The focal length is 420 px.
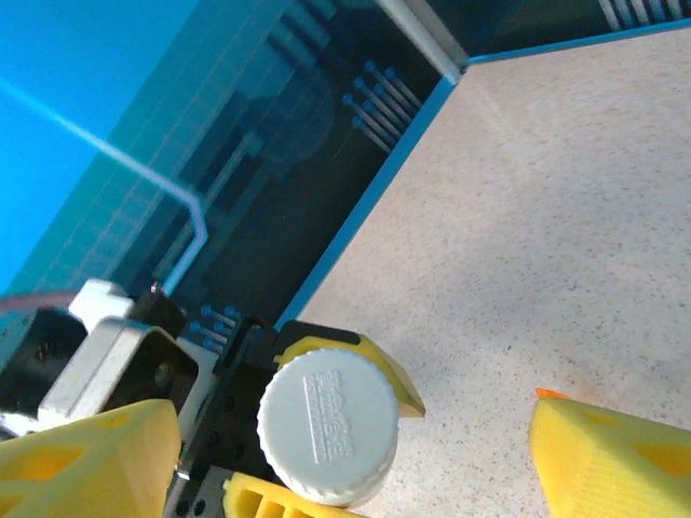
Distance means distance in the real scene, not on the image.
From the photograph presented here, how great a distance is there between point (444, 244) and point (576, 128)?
21.1 centimetres

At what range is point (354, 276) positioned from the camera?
2.298 ft

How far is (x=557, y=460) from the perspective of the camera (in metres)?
0.08

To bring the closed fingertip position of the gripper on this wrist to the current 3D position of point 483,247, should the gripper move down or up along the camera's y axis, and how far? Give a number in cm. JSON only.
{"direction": "up", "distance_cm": 5.4}

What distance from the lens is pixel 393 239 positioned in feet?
2.21

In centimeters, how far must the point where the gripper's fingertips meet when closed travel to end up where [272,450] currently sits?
3.7

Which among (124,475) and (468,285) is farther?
(468,285)

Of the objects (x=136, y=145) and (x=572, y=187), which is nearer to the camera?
(x=572, y=187)

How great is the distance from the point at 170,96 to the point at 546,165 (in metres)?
0.56

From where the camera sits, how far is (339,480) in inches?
4.42

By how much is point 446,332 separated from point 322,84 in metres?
0.50

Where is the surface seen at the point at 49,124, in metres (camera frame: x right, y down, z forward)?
(-0.425, -0.198, 0.596)

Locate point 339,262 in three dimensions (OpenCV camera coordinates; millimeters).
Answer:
(-14, -1, 762)

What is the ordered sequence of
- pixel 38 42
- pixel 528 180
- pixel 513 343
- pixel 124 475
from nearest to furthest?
1. pixel 124 475
2. pixel 513 343
3. pixel 528 180
4. pixel 38 42

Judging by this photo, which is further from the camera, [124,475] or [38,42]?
[38,42]

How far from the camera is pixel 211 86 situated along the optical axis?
674 mm

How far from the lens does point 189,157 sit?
689 millimetres

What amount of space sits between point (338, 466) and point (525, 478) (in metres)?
0.31

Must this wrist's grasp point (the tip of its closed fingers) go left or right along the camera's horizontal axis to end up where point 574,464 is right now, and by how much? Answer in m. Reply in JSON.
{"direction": "right", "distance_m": 0.041}

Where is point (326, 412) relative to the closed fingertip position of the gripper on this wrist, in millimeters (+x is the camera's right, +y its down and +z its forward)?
(-7, 8, 29)

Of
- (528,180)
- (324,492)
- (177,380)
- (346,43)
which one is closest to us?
(324,492)

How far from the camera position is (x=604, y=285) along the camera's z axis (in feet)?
1.27

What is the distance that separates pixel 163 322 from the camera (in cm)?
16.8

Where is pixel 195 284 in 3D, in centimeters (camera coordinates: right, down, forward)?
(-27.0, 3.7, 75.3)

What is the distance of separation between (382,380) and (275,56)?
27.64 inches

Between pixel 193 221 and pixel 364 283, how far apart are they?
12.24 inches

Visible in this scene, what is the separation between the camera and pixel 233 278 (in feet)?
2.56
